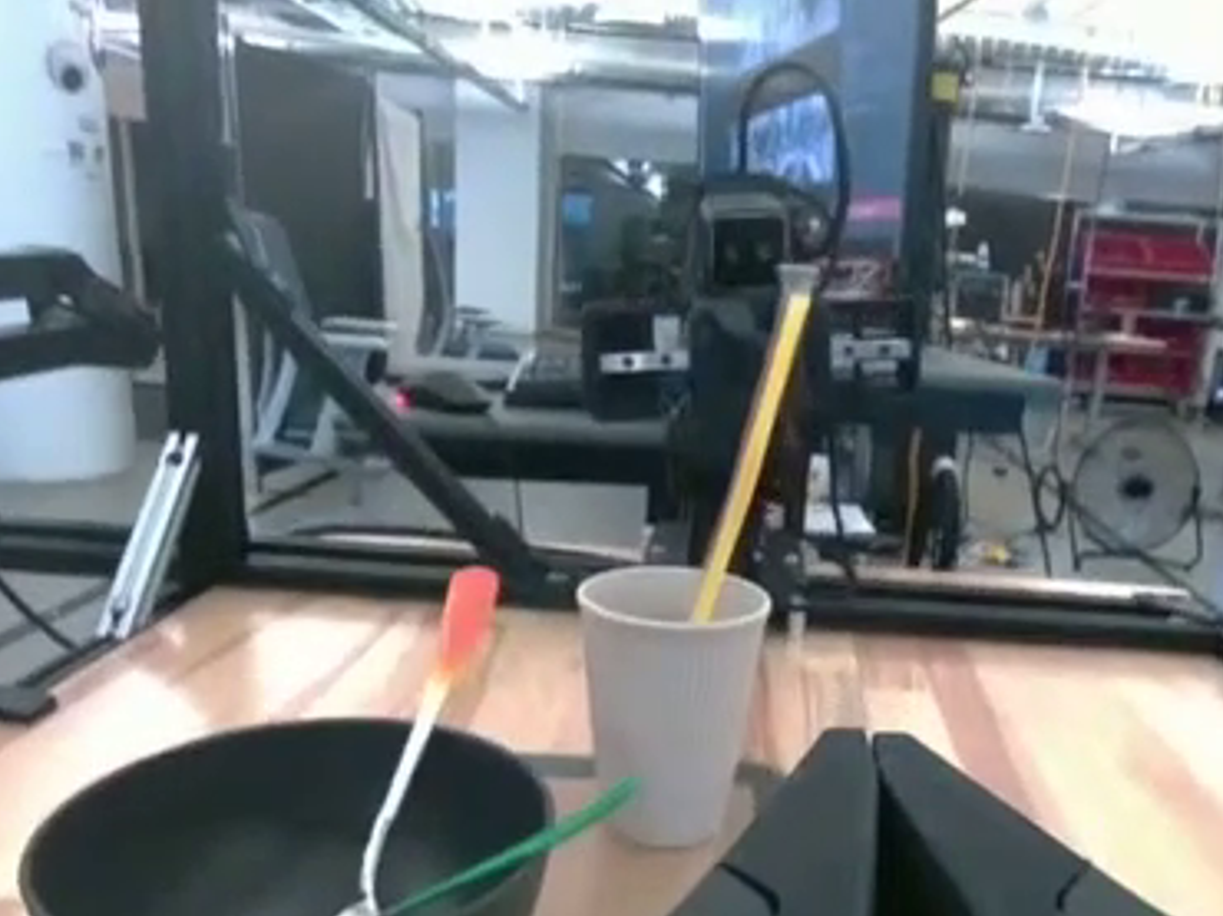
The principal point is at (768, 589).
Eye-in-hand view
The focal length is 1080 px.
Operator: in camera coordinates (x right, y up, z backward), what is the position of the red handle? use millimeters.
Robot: [-119, -12, -413]
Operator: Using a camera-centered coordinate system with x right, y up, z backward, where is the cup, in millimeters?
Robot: [-38, -45, -434]
